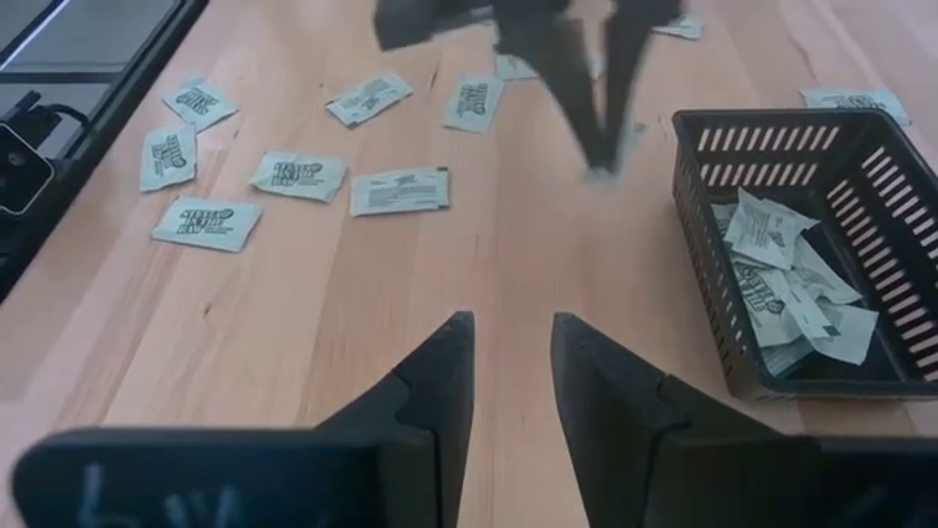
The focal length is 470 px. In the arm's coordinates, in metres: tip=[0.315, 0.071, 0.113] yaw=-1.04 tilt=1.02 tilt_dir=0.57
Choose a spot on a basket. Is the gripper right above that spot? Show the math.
Basket: pixel (831, 162)
Spot straight below the gripper: (506, 481)
Gap right in the picture: about 0.195 m
Gap up in the picture: about 0.163 m
Picture right, in the arm's axes = (cos(yaw), sin(yaw)) = (cos(-1.04), sin(-1.04)) = (0.506, -0.862)
Picture up, in the arm's axes = (-sin(yaw), cos(yaw)) = (0.862, 0.506)
Move = gap right * picture right + gap up * picture up = 0.195 * (0.506, -0.862) + 0.163 * (0.862, 0.506) = (0.239, -0.086) m
Target = tip + move = (0.315, 0.071) + (0.239, -0.086) = (0.554, -0.015) m
Length of the move = sqrt(0.239^2 + (-0.086)^2) = 0.254 m
Lined up (within 0.02 m)? 0.254 >= 0.02, so no
